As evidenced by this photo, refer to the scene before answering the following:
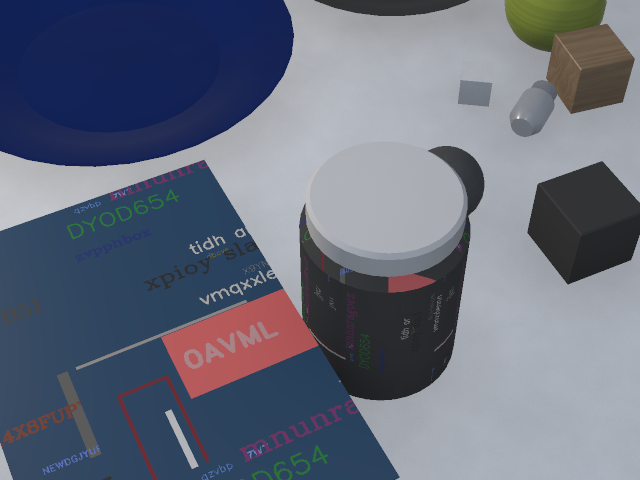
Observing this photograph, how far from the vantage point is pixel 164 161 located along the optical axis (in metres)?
0.629

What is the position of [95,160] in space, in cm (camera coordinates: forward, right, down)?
(59.9, -12.8, -4.5)

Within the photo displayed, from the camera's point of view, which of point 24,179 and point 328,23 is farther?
point 328,23

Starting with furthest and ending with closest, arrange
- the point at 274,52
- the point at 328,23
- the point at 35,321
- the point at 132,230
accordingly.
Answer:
the point at 328,23, the point at 274,52, the point at 132,230, the point at 35,321

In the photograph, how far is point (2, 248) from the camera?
21.16 inches

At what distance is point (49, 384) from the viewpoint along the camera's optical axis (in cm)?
48.3

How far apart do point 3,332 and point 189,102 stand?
0.702ft

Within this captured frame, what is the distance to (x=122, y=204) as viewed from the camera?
55.7 cm

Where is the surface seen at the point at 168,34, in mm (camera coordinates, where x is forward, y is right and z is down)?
(702, -102, -138)

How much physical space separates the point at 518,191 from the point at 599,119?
0.276ft

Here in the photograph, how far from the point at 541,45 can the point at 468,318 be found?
8.50 inches

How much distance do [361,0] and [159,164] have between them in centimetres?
19.8

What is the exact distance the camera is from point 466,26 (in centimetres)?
71.2

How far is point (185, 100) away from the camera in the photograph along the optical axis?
658 mm

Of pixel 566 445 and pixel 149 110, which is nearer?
pixel 566 445

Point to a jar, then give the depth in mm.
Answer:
(384,266), 438 mm

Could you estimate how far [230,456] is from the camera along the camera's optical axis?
0.458 metres

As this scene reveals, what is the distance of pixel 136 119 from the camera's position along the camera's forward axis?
2.123ft
